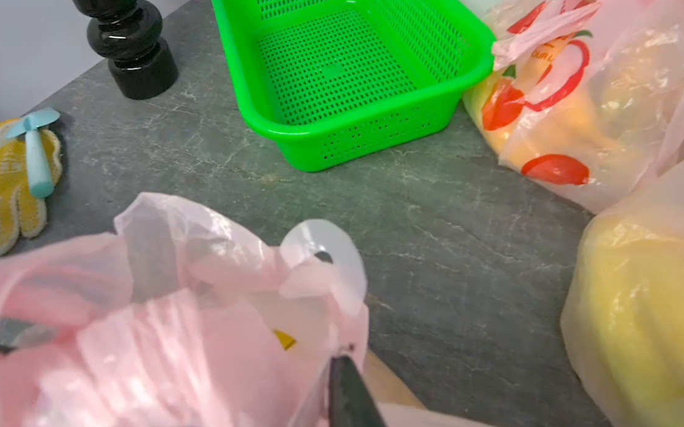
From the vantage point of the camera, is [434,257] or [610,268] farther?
[434,257]

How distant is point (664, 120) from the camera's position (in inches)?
13.89

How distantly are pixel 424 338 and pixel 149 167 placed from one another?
35.6 centimetres

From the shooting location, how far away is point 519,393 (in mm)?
347

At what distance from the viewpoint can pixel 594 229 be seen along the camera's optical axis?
335 millimetres

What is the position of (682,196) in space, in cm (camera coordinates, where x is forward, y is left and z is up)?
(30.6, -21.8, 1.4)

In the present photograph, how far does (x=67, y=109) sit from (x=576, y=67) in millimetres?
634

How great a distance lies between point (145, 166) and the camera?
0.484 metres

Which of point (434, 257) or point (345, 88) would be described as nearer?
point (434, 257)

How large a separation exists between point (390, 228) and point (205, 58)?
0.396 metres

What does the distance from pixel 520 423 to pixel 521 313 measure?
77mm

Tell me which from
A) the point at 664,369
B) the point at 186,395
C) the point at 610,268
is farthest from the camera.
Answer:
the point at 610,268

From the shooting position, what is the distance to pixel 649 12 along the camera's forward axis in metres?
0.358

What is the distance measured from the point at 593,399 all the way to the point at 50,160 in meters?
0.590

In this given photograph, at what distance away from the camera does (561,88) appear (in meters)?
0.374

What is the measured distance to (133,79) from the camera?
532 millimetres

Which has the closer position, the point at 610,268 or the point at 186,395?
the point at 186,395

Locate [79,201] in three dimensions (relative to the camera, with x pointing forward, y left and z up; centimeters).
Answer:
(45.9, 31.6, 1.2)

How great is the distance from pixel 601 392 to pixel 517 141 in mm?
189

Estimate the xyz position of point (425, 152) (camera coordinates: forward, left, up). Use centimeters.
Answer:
(47.5, -9.0, 6.7)

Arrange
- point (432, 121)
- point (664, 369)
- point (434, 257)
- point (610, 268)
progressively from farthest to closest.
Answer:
point (432, 121)
point (434, 257)
point (610, 268)
point (664, 369)

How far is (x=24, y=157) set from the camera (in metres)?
0.481

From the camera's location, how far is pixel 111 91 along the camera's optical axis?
0.569 m
